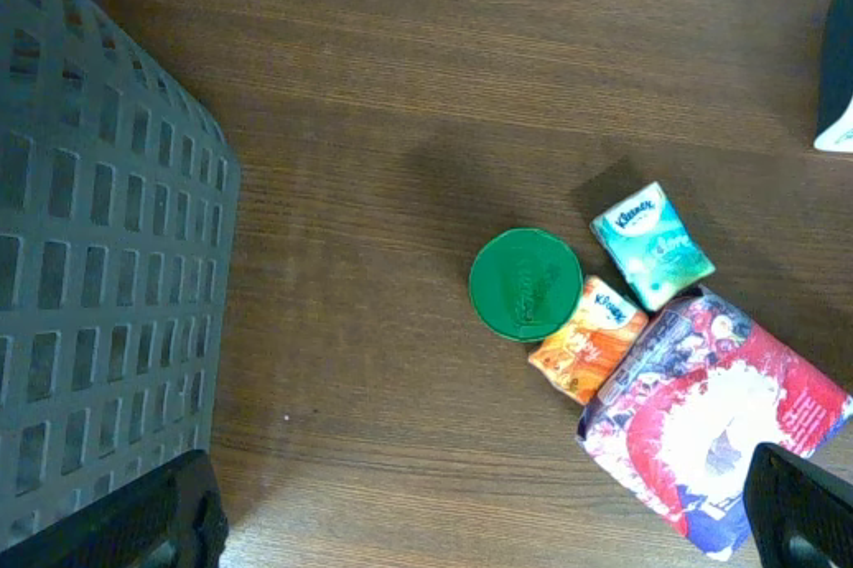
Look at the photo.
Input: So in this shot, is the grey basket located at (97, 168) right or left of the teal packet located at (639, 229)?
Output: left
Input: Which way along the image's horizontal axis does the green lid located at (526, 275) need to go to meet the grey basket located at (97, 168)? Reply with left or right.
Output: left
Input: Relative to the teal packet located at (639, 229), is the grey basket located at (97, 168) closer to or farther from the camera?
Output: closer
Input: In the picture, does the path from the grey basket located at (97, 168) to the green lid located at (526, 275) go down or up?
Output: down
